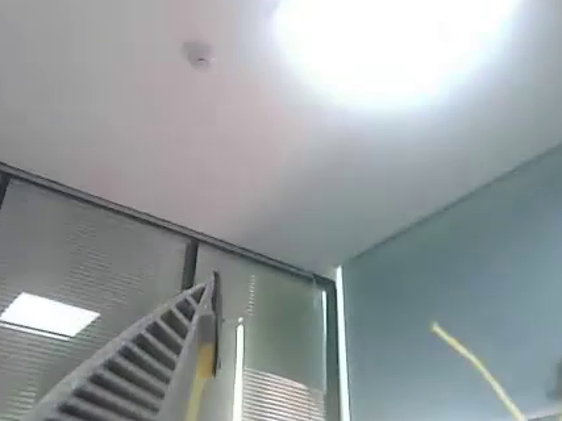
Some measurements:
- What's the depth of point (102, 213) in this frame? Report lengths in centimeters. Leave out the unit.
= 167
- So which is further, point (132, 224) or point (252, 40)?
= point (132, 224)
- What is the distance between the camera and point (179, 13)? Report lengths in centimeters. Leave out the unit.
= 108
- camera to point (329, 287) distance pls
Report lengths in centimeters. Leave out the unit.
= 208
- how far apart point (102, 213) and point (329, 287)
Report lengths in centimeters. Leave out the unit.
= 82
